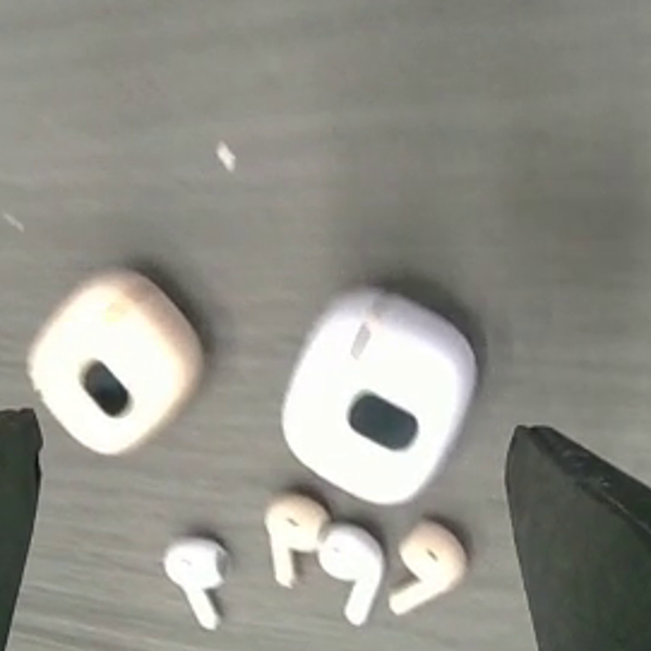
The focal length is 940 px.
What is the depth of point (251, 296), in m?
0.271
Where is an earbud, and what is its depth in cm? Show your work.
Location: (431, 551)
Edge pixels: (405, 539), (436, 596)
Size in the image = √((436 − 405)² + (596 − 539)²) = 65 px
True size ≈ 1.8 cm
Distance = focal length × true size / size in the image = 940 × 1.8 / 65 = 26.0 cm
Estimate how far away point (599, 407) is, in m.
0.237
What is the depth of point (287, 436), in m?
0.255
